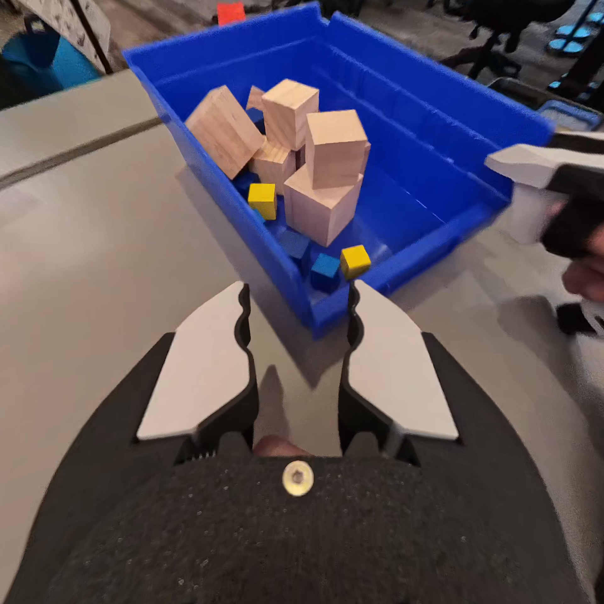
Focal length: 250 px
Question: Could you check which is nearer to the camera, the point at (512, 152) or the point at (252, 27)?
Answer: The point at (512, 152).

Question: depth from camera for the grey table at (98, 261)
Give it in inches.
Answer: 9.6 in.

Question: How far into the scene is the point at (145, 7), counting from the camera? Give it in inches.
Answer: 92.7 in.

